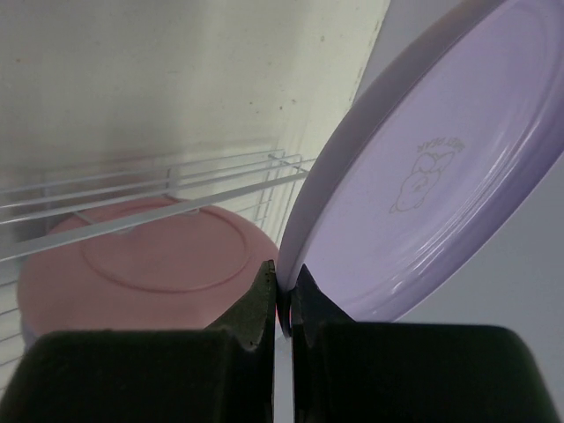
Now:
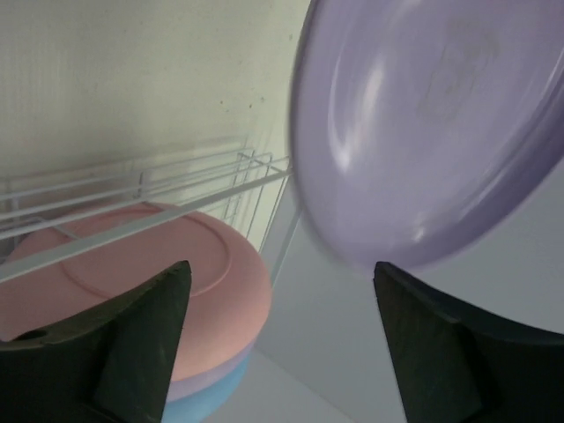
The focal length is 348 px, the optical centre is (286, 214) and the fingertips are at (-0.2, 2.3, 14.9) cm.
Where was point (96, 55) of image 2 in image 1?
[125, 53]
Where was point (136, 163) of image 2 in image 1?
[165, 160]
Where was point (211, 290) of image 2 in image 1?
[221, 283]
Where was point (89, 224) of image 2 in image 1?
[110, 211]
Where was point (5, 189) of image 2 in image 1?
[40, 179]
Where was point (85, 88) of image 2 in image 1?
[115, 85]
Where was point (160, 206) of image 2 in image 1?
[178, 199]
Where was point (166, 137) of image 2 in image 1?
[195, 136]
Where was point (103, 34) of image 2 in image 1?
[132, 33]
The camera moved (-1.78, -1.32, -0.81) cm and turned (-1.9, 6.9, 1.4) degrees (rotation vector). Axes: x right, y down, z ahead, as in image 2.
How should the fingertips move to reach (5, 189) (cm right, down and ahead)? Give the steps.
Same point in image 1: (40, 179)
Lens distortion: small
Corrected for the turn = (40, 179) rotated by (1.9, -6.9, -1.4) degrees = (-31, 170)
Parallax in x = -31 − 5 = -36 px
Pixels from centre = -31 − 286 = -317 px
Depth = (focal length × move right − pixels from centre × move ahead) / parallax = (348 × (-1.78) − (-317) × (-0.81)) / (-36) = (-619.44 − 256.77) / (-36) = -876.21 / (-36) = 24.3 cm
Right of the camera ≈ -19.9 cm
Down from the camera ≈ -1.7 cm
From the fingertips = (right, down, depth) − fingertips = (-19.9, -1.7, 24.3) − (-0.2, 2.3, 14.9) = (-19.7, -4.0, 9.4) cm
Would closing now pinch that exact spot? no
